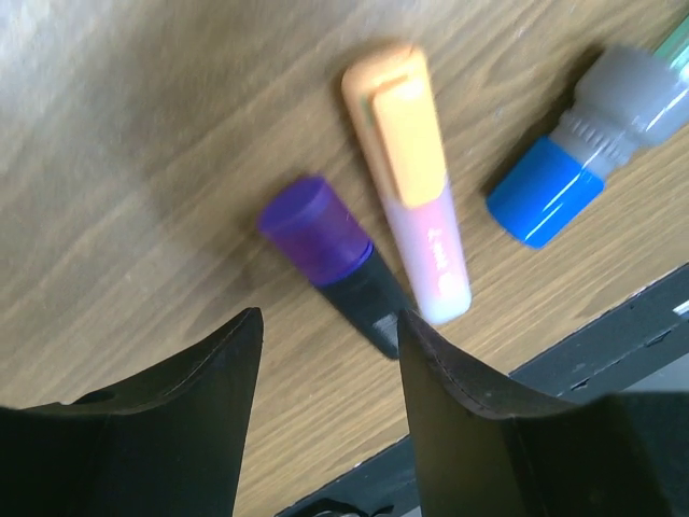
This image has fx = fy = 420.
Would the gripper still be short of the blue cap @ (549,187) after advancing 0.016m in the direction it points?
Yep.
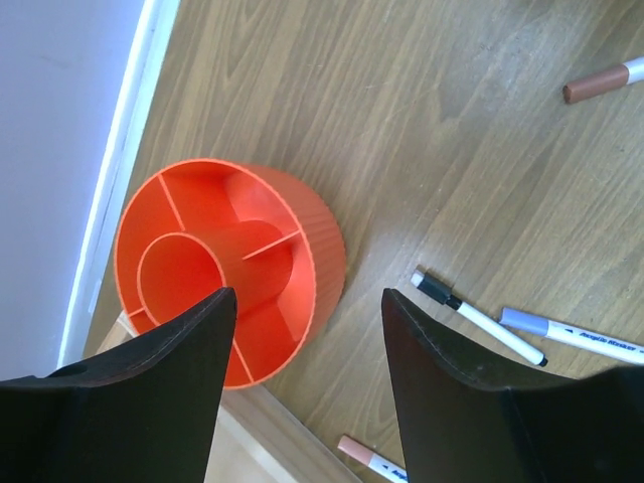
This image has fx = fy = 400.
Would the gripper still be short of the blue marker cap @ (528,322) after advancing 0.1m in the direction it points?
Nope.
